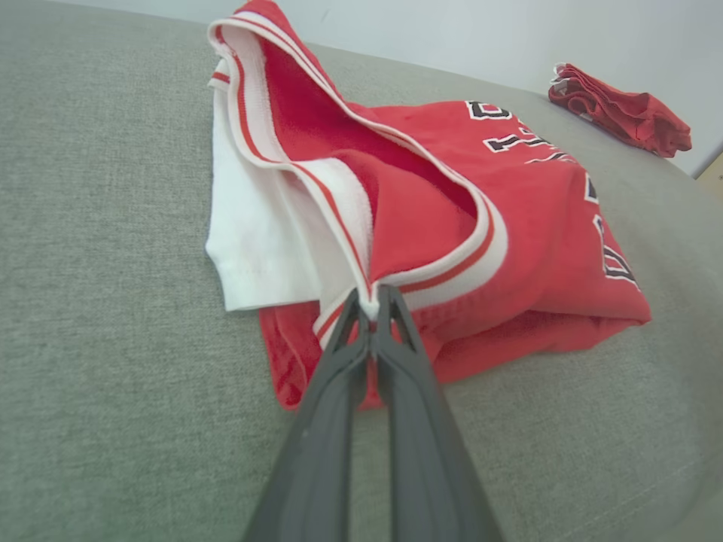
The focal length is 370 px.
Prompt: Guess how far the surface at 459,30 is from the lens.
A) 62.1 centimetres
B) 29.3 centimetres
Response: A

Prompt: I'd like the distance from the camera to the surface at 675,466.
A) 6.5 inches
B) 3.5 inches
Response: A

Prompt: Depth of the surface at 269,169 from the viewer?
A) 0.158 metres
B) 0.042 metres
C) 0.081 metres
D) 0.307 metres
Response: A

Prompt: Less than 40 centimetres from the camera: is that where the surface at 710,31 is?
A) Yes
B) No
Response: B

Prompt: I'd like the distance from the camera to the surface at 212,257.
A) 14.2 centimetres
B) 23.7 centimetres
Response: A

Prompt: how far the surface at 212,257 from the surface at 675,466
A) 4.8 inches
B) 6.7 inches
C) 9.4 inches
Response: C

